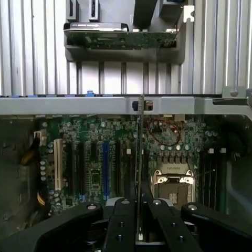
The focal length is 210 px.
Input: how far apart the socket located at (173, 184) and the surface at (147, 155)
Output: 68mm
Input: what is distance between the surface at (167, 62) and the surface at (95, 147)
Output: 194mm
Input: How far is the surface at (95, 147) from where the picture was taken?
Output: 353mm
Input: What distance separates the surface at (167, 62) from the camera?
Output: 362mm
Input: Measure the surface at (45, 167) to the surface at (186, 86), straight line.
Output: 282mm
